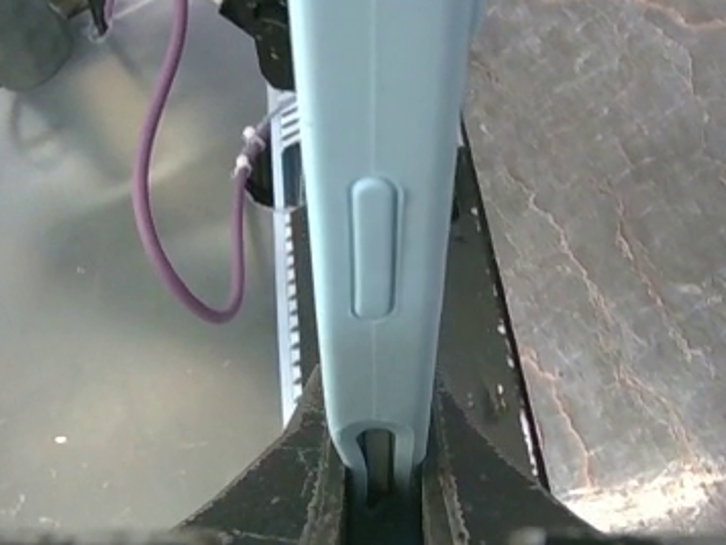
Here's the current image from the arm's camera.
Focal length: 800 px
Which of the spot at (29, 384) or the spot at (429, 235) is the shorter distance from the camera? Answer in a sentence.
Between the spot at (429, 235) and the spot at (29, 384), the nearer to the camera turns out to be the spot at (429, 235).

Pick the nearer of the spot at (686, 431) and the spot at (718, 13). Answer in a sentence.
Comparing the spot at (686, 431) and the spot at (718, 13), the smaller distance from the camera belongs to the spot at (686, 431).

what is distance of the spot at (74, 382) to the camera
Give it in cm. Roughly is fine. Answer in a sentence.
From where the picture was taken, the spot at (74, 382) is about 52 cm away.

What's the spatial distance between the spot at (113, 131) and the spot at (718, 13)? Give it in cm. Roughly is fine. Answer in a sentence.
The distance of the spot at (113, 131) from the spot at (718, 13) is about 45 cm.

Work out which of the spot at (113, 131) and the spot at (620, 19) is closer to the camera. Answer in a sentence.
Of the spot at (113, 131) and the spot at (620, 19), the one in front from the camera's view is the spot at (620, 19).

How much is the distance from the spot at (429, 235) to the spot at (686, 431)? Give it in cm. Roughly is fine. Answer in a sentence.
The direct distance between the spot at (429, 235) and the spot at (686, 431) works out to 30 cm.

